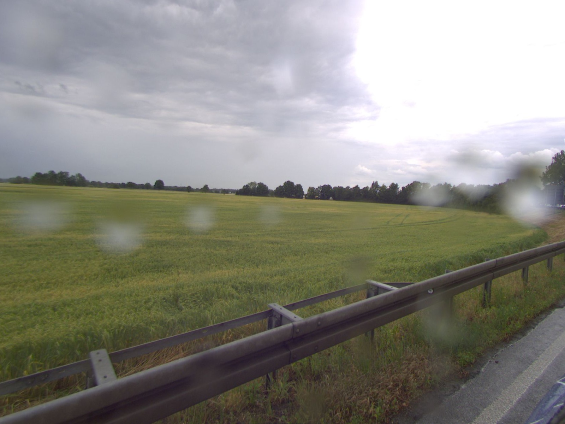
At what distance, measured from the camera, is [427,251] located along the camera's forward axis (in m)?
17.0

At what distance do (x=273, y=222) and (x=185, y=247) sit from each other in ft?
63.2

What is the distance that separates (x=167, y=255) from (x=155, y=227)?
1279 cm

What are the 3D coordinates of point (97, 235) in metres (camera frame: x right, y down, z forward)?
(-9.81, 1.20, 18.77)

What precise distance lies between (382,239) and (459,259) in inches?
370

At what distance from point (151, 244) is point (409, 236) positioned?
18196 millimetres

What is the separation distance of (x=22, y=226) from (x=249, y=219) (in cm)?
1960

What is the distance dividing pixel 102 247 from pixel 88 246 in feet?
2.32

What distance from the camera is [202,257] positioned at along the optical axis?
44.0 ft

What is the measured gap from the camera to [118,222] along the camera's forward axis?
27.9 m

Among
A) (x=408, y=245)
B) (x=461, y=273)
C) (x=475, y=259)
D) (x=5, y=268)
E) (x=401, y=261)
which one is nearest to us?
(x=5, y=268)

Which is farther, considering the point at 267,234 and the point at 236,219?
the point at 236,219

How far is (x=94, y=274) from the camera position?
10205mm

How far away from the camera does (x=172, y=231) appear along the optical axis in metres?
21.8

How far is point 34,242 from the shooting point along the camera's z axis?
15.3 metres

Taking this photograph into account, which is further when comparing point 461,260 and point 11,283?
point 461,260

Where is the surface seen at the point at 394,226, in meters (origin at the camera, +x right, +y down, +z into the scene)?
(12.44, 1.51, 38.67)

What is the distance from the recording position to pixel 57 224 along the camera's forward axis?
76.6 ft

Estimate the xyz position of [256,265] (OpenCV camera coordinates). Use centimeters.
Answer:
(-96, 187, 1288)

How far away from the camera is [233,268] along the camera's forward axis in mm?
12178

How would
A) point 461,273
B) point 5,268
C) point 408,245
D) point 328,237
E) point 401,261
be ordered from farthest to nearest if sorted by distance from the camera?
point 328,237, point 408,245, point 461,273, point 401,261, point 5,268

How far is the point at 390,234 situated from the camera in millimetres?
26990

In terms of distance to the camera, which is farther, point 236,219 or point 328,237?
point 236,219
